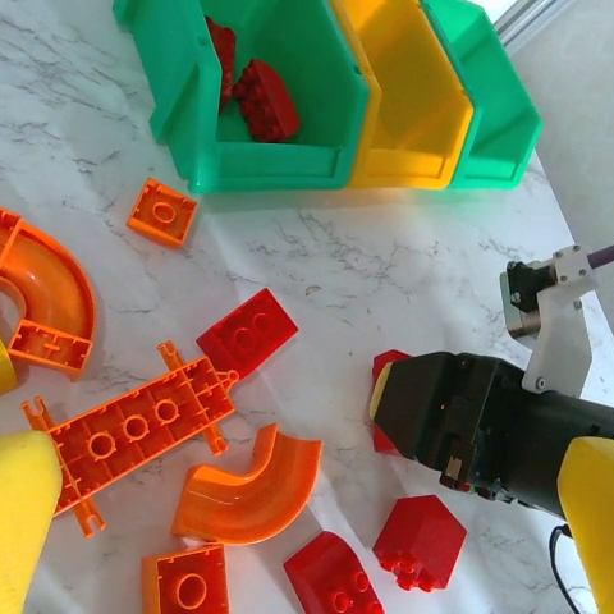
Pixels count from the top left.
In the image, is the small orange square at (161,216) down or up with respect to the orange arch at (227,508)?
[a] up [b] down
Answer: a
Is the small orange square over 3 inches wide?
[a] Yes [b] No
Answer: b
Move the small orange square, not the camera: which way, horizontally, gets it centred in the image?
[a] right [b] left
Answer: a
